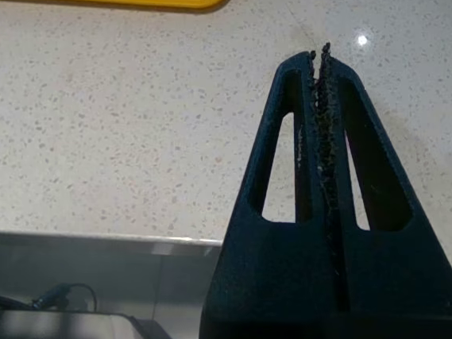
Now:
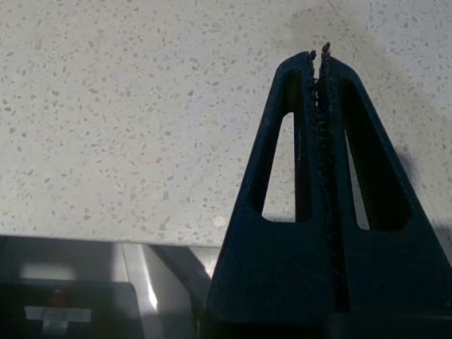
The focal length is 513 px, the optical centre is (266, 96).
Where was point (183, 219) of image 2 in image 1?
[189, 220]
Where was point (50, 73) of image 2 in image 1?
[79, 98]
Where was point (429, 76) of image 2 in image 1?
[401, 104]
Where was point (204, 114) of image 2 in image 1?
[209, 133]
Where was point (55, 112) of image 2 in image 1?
[81, 129]
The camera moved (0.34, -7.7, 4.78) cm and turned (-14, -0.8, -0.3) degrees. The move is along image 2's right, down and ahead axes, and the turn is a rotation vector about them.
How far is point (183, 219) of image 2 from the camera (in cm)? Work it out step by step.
Match in image 1: (189, 220)
Lens distortion: small
Without the rotation = (189, 220) rotated by (14, 0.8, 0.3) degrees = (198, 92)
Disparity in y = 92 - 219 = -127 px
Pixels from centre = 92 - 96 = -4 px
Depth = (focal length * move down - pixels from centre * move ahead) / disparity = (513 * (-7.7) - (-4) * 4.78) / (-127) = (-3950.1 - (-19.12)) / (-127) = -3930.98 / (-127) = 31.0 cm
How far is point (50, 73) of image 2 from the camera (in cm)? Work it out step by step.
Match in image 1: (79, 98)
Lens distortion: small
Without the rotation = (79, 98) rotated by (14, 0.8, 0.3) degrees = (82, -30)
Disparity in y = -30 - 73 = -103 px
Pixels from centre = -30 - 96 = -126 px
Depth = (focal length * move down - pixels from centre * move ahead) / disparity = (513 * (-7.7) - (-126) * 4.78) / (-103) = (-3950.1 - (-602.28)) / (-103) = -3347.82 / (-103) = 32.5 cm
